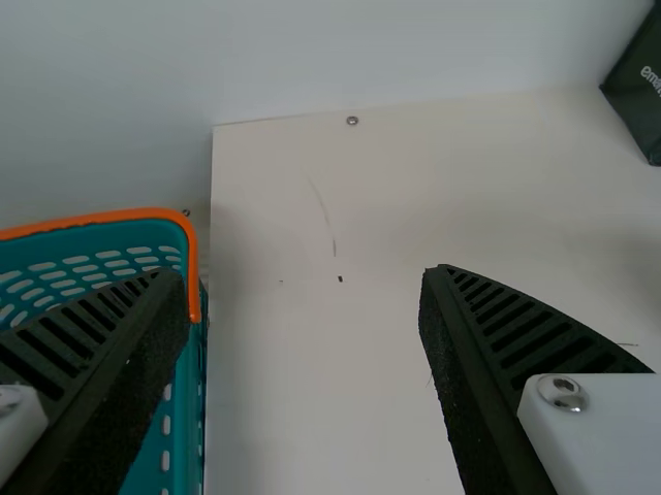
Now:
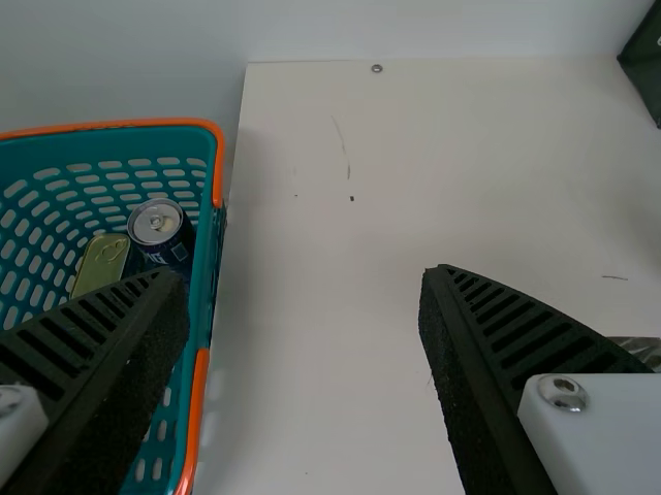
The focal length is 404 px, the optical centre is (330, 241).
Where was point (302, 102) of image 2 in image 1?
[276, 168]
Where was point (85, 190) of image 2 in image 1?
[52, 285]
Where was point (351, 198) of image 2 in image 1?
[340, 279]
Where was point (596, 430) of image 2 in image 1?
on the gripper
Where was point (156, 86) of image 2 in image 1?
[119, 156]
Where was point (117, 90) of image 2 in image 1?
[77, 164]
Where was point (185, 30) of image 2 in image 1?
[142, 101]
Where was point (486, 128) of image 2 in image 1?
[475, 181]
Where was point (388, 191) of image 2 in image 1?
[378, 266]
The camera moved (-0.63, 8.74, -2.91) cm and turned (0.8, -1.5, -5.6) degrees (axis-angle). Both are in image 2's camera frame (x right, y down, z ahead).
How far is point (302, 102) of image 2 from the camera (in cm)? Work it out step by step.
Same point in image 1: (276, 168)
Lens distortion: small
With the camera's turn undone = (276, 168) rotated by (-0.8, 1.5, 5.6) degrees = (294, 170)
Disparity in y = 170 - 102 = 68 px
Pixels from centre = 170 - 241 = -71 px
Depth = (focal length * move down - pixels from centre * move ahead) / disparity = (404 * 8.74 - (-71) * (-2.91)) / 68 = (3530.96 - 206.61) / 68 = 3324.35 / 68 = 48.9 cm
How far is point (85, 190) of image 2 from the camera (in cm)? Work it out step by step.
Same point in image 1: (52, 285)
Lens distortion: small
With the camera's turn undone = (52, 285) rotated by (-0.8, 1.5, 5.6) degrees = (64, 263)
Disparity in y = 263 - 190 = 73 px
Pixels from centre = 263 - 241 = 22 px
Depth = (focal length * move down - pixels from centre * move ahead) / disparity = (404 * 8.74 - 22 * (-2.91)) / 73 = (3530.96 - (-64.02)) / 73 = 3594.98 / 73 = 49.2 cm
